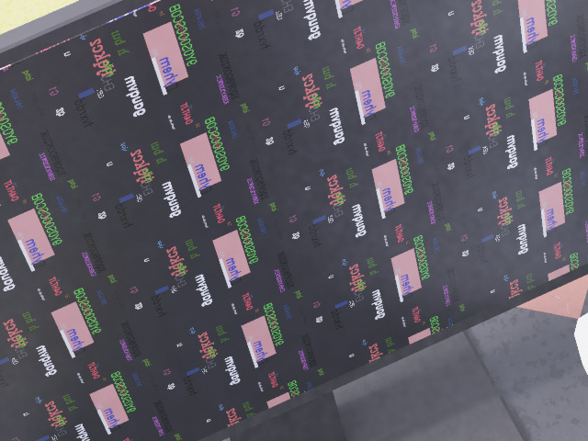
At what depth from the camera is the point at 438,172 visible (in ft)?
3.374

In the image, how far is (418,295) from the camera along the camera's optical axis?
110.3 cm

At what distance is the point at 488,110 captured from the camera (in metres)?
1.007

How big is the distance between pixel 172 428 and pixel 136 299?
11.5 cm

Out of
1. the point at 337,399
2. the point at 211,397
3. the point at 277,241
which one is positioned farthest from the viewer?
the point at 337,399

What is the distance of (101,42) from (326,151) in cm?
14.5

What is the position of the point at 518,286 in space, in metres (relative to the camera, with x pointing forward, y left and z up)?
(1.134, -0.107, -0.031)

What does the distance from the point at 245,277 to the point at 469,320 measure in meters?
0.154

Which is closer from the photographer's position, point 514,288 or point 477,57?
point 477,57

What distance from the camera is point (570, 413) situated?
1.218 m

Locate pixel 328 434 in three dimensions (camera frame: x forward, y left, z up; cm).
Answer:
(119.3, -1.7, -10.7)

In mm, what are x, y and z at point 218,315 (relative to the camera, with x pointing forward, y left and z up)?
(1046, 33, -42)

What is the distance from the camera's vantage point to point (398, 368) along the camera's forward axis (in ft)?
4.049

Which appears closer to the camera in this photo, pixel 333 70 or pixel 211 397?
pixel 333 70

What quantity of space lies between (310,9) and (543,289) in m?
0.292

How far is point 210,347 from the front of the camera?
106.4 cm

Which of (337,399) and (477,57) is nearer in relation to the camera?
(477,57)

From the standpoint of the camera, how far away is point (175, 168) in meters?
0.948

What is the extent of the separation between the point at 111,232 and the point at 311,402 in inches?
9.03

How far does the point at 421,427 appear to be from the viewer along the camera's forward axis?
121.5 cm

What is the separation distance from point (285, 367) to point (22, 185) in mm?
229

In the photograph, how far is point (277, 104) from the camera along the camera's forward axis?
0.942 meters

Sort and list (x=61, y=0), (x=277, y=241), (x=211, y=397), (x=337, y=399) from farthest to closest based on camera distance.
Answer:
(x=61, y=0) → (x=337, y=399) → (x=211, y=397) → (x=277, y=241)
